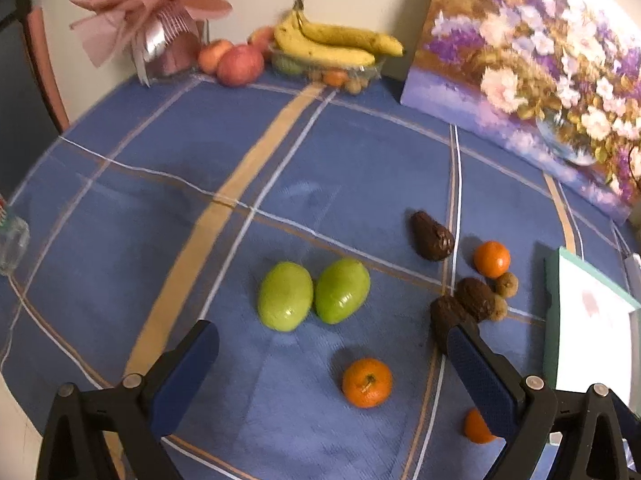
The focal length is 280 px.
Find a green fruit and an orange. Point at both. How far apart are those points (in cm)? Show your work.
Green fruit: pixel (287, 287), depth ≈ 18.7 cm
Orange: pixel (367, 382), depth ≈ 16.6 cm
Gap across the image ≈ 8.3 cm
Depth gap = 18.7 − 16.6 = 2.1 cm
Distance = √(gap across the image² + depth gap²) = √(8.3² + 2.1²) = 8.6 cm
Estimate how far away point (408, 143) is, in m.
0.338
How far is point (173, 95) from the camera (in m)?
0.351
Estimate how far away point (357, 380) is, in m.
0.168
